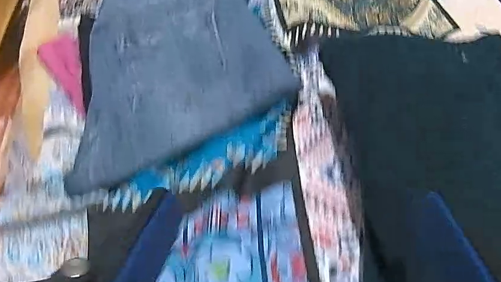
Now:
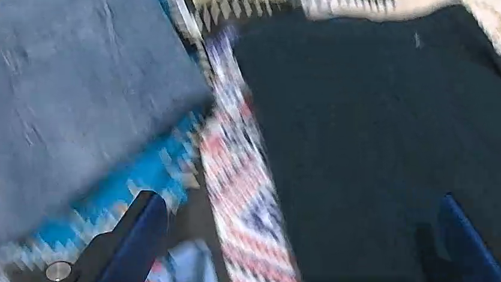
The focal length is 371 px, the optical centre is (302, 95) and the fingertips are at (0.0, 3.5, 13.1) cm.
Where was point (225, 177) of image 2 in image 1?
[308, 143]
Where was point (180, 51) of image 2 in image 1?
[277, 54]
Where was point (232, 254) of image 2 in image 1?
[309, 193]
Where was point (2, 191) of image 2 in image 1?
[96, 146]
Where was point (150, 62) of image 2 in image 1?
[252, 59]
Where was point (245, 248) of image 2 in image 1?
[319, 192]
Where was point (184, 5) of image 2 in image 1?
[278, 22]
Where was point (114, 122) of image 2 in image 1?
[216, 100]
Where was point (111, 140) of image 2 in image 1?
[214, 113]
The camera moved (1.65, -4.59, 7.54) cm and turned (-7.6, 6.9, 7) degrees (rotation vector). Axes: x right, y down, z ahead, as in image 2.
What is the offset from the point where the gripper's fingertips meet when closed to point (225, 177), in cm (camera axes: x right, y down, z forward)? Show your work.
In image 1: (308, 143)
Lens distortion: small
Without the rotation = (308, 143) rotated by (7.6, -6.9, -7) degrees = (266, 95)
Parallax in y = 95 - 177 = -82 px
Pixels from centre = 95 - 95 = 0 px
Depth = (focal length * move down - pixels from centre * move ahead) / parallax = (371 * (-4.59) - 0 * 7.54) / (-82) = (-1702.89 - 0) / (-82) = -1702.89 / (-82) = 20.8 cm
Right of the camera ~ -4.4 cm
Down from the camera ~ 4.7 cm
From the fingertips = (right, down, depth) - fingertips = (-4.4, 4.7, 20.8) - (0.0, 3.5, 13.1) = (-4.4, 1.2, 7.7) cm
Between the fingers? no
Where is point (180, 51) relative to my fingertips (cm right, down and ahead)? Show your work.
In image 1: (277, 54)
Lens distortion: small
Without the rotation = (277, 54) rotated by (7.6, -6.9, -7) degrees = (222, 8)
Parallax in y = 8 - 51 = -43 px
Pixels from centre = 8 - 95 = -87 px
Depth = (focal length * move down - pixels from centre * move ahead) / parallax = (371 * (-4.59) - (-87) * 7.54) / (-43) = (-1702.89 - (-655.98)) / (-43) = -1046.91 / (-43) = 24.3 cm
Right of the camera ~ -8.4 cm
Down from the camera ~ -3.0 cm
From the fingertips = (right, down, depth) - fingertips = (-8.4, -3.0, 24.3) - (0.0, 3.5, 13.1) = (-8.4, -6.5, 11.2) cm
Between the fingers? no
